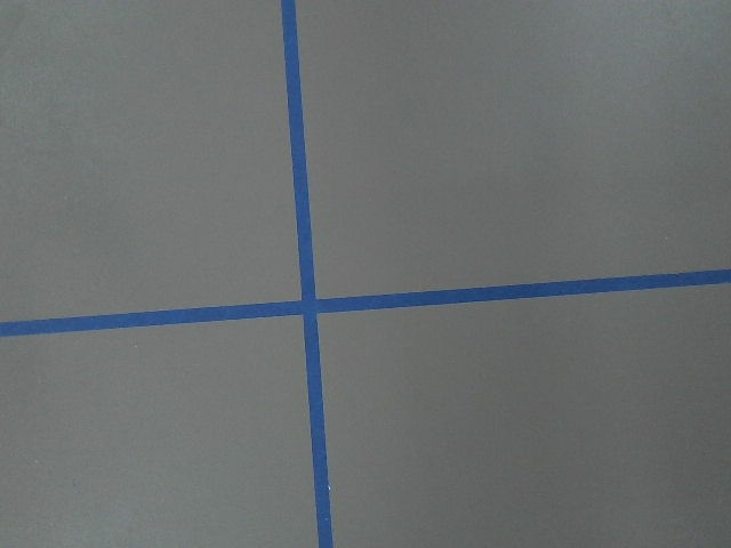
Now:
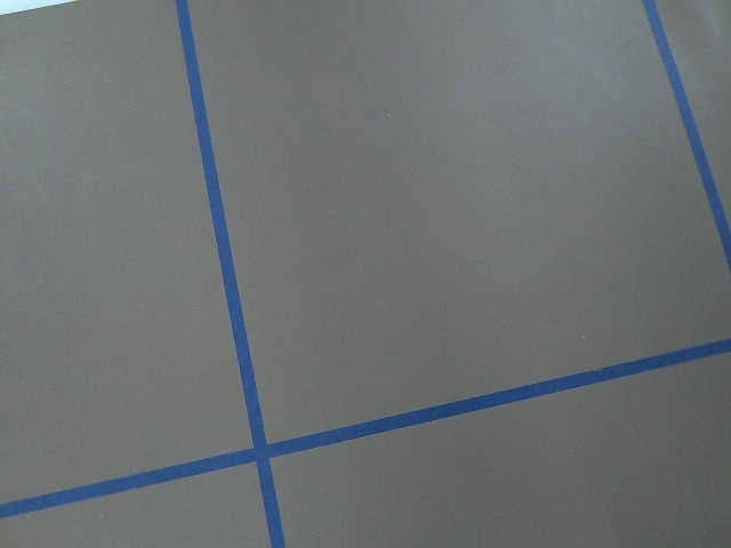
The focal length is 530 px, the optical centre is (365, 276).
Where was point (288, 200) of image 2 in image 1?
[371, 40]
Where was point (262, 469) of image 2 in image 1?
[307, 323]
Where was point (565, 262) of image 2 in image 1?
[663, 154]
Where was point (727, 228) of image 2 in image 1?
out of view
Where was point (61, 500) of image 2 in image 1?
[95, 324]
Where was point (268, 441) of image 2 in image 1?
[318, 296]
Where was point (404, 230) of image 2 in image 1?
[494, 92]
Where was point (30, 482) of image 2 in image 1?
[64, 301]
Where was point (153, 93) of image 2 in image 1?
out of view
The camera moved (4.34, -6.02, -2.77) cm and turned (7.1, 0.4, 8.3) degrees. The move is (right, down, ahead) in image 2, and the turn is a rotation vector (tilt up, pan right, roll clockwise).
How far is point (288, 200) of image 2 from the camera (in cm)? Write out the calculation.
Match in image 1: (371, 40)
Lens distortion: small
Corrected for the turn = (371, 40) rotated by (-7.1, -0.4, -8.3) degrees = (339, 116)
Disparity in y = 116 - 200 = -84 px
Pixels from centre = 116 - 276 = -160 px
Depth = (focal length * move down - pixels from centre * move ahead) / disparity = (530 * (-6.02) - (-160) * (-2.77)) / (-84) = (-3190.6 - 443.2) / (-84) = -3633.8 / (-84) = 43.3 cm
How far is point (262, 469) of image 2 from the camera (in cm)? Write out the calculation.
Match in image 1: (307, 323)
Lens distortion: small
Corrected for the turn = (307, 323) rotated by (-7.1, -0.4, -8.3) degrees = (314, 399)
Disparity in y = 399 - 469 = -70 px
Pixels from centre = 399 - 276 = 123 px
Depth = (focal length * move down - pixels from centre * move ahead) / disparity = (530 * (-6.02) - 123 * (-2.77)) / (-70) = (-3190.6 - (-340.71)) / (-70) = -2849.89 / (-70) = 40.7 cm
